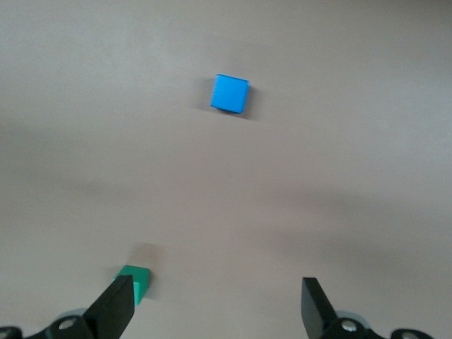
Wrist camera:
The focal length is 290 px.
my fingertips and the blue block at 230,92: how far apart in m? 0.33
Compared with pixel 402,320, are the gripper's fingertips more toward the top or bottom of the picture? top
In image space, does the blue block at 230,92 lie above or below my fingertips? above
